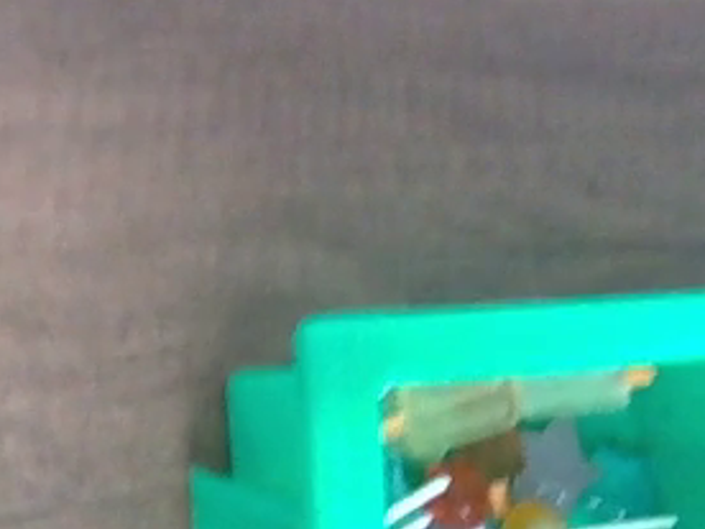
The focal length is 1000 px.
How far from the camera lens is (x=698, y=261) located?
261 millimetres

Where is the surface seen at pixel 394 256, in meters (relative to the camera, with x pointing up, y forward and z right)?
(0.002, 0.228, 0.009)

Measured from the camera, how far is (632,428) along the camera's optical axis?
9.68 inches

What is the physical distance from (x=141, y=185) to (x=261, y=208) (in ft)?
0.09

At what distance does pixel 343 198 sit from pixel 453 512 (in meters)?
0.07

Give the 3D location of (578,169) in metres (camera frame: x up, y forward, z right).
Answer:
(0.023, 0.250, 0.054)

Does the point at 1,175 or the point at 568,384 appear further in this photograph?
the point at 568,384

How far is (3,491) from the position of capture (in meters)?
0.19

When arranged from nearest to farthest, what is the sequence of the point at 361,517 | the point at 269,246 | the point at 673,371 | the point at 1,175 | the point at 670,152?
the point at 361,517
the point at 1,175
the point at 269,246
the point at 673,371
the point at 670,152

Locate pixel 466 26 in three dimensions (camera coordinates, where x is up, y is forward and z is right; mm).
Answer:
(57, 241, 26)

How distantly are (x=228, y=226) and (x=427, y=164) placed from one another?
50 mm

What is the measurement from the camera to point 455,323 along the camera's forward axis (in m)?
0.15

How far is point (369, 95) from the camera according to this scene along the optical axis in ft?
0.75

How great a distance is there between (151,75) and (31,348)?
0.06 m

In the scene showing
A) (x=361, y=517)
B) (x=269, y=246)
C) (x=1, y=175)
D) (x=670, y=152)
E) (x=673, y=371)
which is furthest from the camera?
(x=670, y=152)

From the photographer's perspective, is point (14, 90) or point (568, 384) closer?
point (14, 90)

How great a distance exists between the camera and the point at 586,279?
0.25 meters

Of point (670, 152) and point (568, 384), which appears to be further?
point (670, 152)

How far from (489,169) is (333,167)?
3.9cm

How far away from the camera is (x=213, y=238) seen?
0.21 m

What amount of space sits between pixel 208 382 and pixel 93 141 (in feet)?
0.18

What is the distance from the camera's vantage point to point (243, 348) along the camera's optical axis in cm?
21.3

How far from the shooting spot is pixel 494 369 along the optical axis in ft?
0.50
